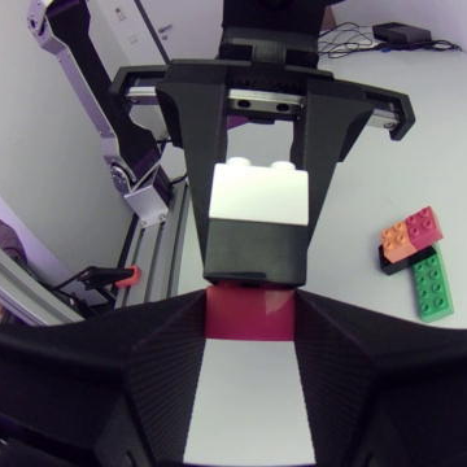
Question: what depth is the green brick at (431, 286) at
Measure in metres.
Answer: About 0.25 metres.

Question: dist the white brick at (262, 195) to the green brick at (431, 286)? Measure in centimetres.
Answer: About 25 centimetres.

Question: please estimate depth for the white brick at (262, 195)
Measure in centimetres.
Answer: About 9 centimetres.

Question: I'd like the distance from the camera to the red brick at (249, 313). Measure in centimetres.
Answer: About 10 centimetres.

